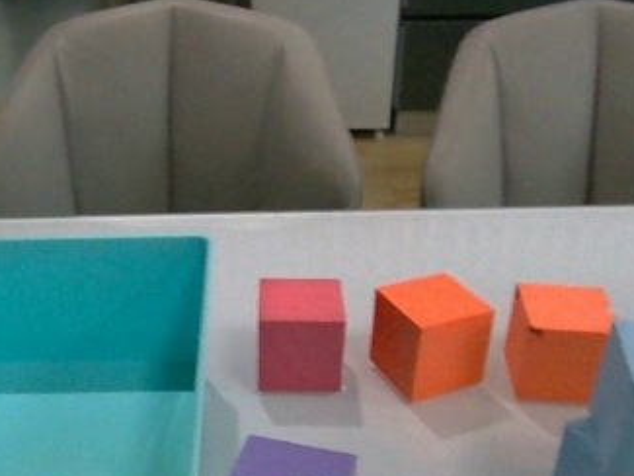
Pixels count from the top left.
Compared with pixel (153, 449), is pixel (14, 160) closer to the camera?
Nope.
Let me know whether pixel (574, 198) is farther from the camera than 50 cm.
Yep.
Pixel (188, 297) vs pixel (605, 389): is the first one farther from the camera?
Yep.
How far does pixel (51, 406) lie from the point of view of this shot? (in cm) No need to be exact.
Around 51 cm.
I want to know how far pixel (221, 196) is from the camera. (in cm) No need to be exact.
Around 100 cm.
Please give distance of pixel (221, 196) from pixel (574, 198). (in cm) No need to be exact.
Around 46 cm.
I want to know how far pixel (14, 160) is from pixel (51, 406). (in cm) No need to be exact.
Around 49 cm.
